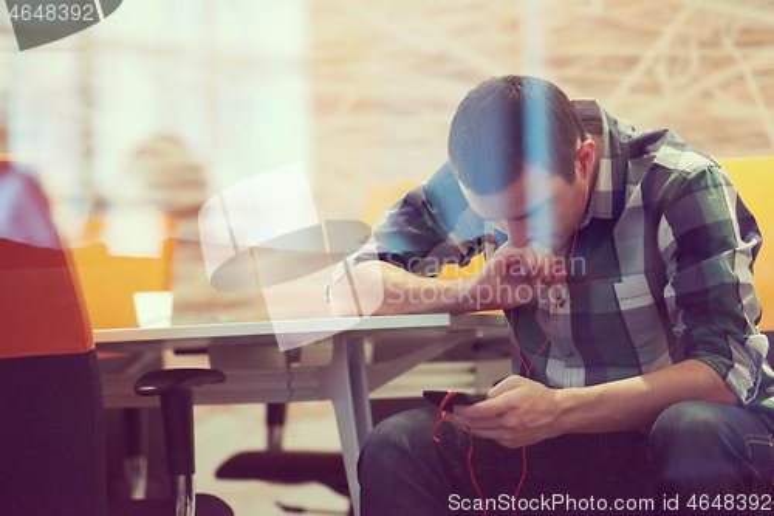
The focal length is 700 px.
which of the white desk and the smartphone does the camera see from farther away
the white desk

